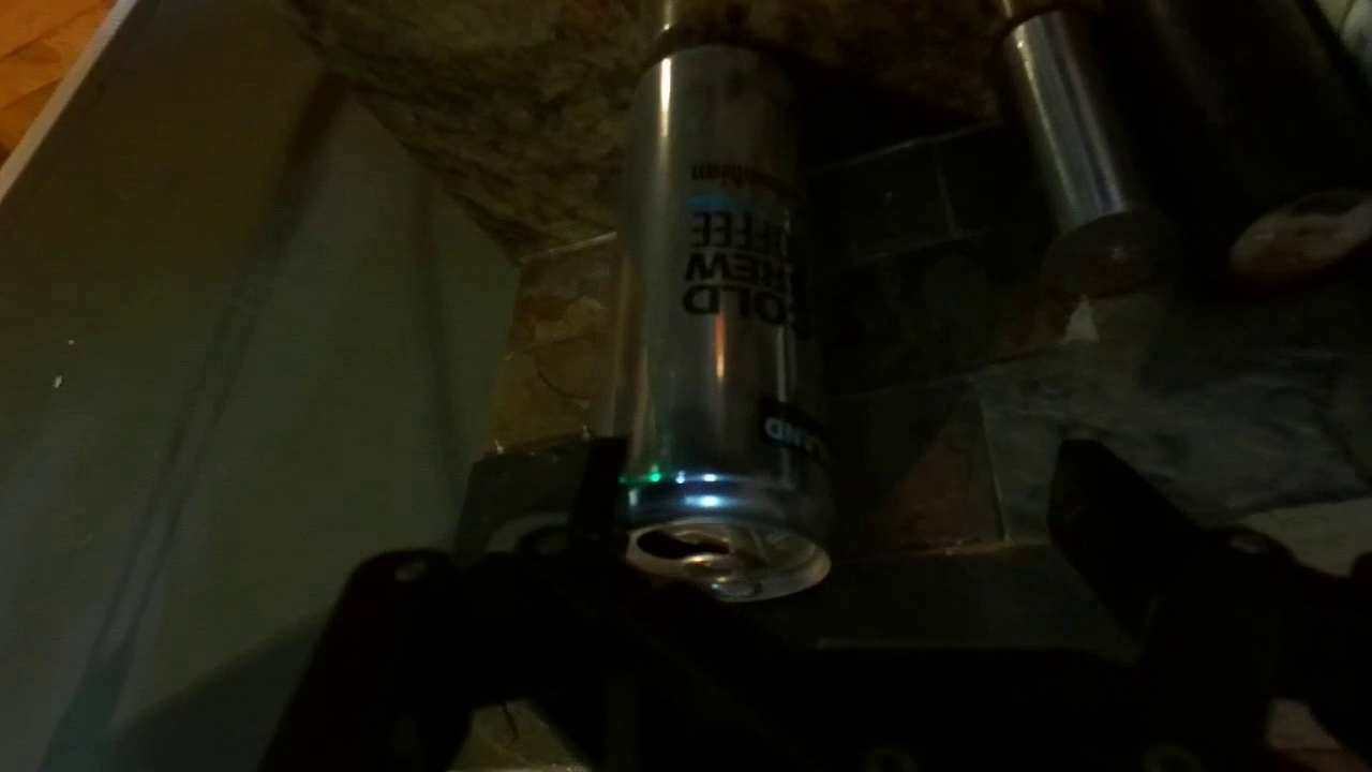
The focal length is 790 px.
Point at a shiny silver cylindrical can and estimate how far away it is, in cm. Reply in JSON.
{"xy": [721, 405], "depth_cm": 17.3}
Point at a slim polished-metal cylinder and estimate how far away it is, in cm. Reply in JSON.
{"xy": [1112, 248], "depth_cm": 19.7}
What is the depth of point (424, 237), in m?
0.38
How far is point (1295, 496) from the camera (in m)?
0.17
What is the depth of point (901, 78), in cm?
25.1
